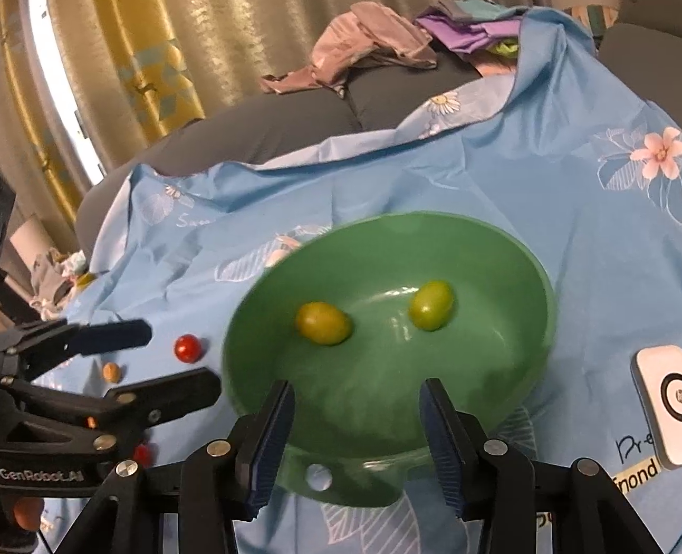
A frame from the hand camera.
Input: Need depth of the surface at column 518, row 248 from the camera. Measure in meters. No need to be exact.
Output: 0.18 m.
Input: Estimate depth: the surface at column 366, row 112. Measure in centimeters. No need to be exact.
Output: I'd estimate 58 cm.
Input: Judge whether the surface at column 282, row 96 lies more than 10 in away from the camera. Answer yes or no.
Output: yes
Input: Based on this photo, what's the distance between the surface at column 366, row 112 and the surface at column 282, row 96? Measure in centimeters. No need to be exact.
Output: Roughly 18 cm in a straight line.
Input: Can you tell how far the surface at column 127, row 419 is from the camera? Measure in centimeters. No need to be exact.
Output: Around 9 cm.
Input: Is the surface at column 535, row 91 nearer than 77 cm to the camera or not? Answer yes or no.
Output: yes
